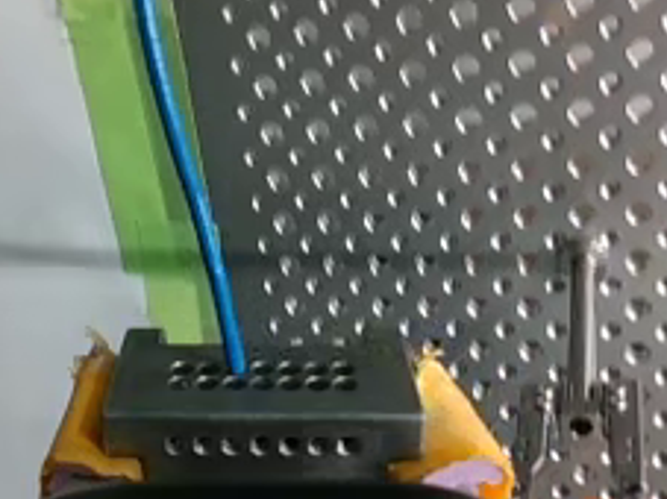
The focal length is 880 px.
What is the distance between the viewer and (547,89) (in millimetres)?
339

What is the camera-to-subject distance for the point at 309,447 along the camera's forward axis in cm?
10.8

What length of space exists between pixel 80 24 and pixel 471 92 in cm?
16.5

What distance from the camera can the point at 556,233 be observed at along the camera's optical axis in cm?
35.7

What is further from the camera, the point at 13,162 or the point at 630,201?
the point at 13,162

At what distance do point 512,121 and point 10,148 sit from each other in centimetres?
22.5

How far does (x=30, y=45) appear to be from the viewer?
380 millimetres

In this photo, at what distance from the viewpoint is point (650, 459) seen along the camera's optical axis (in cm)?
38.3

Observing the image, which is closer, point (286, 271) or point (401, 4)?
point (401, 4)

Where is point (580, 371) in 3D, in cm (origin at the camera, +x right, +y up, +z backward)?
(7.4, -3.7, -27.6)

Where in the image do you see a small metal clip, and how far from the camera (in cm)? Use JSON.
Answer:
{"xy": [583, 430], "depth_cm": 25.4}

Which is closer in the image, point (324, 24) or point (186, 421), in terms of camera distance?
point (186, 421)

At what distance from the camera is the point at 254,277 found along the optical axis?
39.5 centimetres

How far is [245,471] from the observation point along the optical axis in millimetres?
108

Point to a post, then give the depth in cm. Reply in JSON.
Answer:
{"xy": [583, 324], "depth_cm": 30.6}

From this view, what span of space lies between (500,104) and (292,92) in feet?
0.267

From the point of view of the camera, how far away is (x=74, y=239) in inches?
16.24

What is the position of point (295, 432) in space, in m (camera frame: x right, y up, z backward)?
(-0.005, -0.022, -0.107)

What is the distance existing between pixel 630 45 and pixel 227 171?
0.533 ft
